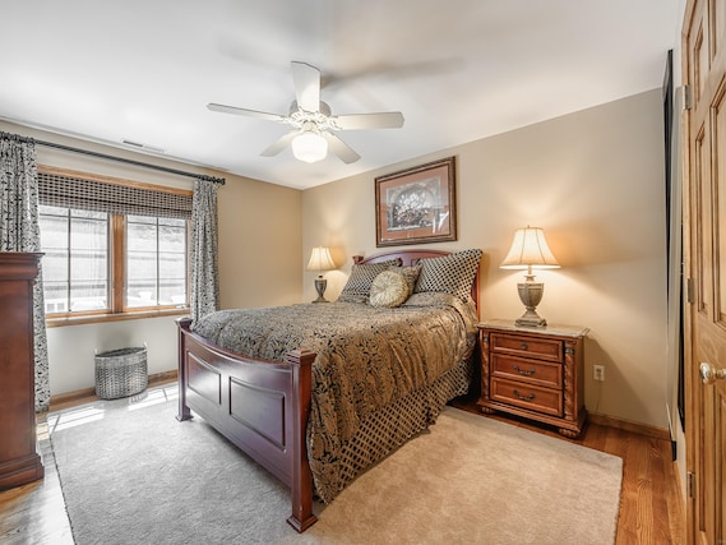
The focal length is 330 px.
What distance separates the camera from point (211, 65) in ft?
6.90

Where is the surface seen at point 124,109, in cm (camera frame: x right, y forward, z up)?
(-192, 264, 131)

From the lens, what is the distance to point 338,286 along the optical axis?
4703mm

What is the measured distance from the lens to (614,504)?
5.66ft

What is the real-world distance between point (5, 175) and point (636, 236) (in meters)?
5.05

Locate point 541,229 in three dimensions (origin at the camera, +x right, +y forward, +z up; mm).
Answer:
(1502, 2860, 366)

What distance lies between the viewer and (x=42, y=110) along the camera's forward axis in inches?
103

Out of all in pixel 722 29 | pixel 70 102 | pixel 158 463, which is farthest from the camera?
pixel 70 102

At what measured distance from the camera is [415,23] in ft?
5.85

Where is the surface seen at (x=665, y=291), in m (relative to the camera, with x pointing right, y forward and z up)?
(2.14, 2.42, -0.14)

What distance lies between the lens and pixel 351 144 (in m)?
3.42

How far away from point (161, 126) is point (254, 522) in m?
3.15

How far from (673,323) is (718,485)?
54.4 inches

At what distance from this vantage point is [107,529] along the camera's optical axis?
5.09 feet

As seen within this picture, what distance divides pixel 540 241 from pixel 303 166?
2.77m

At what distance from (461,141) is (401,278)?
154 centimetres

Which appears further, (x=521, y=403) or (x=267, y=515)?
(x=521, y=403)

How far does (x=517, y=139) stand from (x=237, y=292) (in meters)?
3.67

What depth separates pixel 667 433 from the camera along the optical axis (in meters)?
2.40

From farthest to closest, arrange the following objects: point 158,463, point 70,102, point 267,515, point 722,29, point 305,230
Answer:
point 305,230 → point 70,102 → point 158,463 → point 267,515 → point 722,29

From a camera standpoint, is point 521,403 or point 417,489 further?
point 521,403

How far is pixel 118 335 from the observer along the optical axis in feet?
11.2

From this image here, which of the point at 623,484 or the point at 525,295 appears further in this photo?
the point at 525,295
